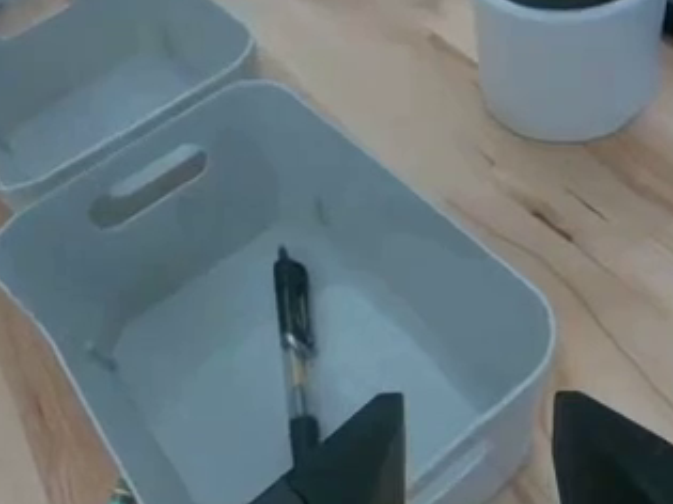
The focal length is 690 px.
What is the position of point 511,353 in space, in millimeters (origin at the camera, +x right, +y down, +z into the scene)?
(65, 37, 249)

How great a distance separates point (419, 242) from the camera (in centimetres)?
26.7

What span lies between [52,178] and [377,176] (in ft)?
0.449

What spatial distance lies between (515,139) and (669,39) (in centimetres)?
11.7

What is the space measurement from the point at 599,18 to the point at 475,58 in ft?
0.400

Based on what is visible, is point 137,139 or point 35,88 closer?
point 137,139

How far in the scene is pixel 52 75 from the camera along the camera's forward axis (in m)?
0.468

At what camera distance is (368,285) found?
325 mm

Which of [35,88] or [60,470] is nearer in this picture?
[60,470]

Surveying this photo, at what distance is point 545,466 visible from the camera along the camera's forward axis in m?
0.255

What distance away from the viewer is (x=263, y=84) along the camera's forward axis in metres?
0.309

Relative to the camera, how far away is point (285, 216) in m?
0.361

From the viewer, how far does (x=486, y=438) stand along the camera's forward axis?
0.200m

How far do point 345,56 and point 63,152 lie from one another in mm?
184

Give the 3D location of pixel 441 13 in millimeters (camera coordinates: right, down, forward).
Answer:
(69, -154, 454)

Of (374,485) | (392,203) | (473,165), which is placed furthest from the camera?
(473,165)

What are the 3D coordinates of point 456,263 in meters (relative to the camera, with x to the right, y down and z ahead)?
(0.044, 0.004, 0.250)

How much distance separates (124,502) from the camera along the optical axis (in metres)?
0.287

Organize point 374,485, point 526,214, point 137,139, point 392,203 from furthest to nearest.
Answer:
1. point 526,214
2. point 137,139
3. point 392,203
4. point 374,485

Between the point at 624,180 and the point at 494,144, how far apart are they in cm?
7.2

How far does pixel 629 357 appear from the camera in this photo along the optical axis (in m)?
0.274

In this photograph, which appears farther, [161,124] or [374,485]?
[161,124]

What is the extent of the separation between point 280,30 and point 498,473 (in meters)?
0.351
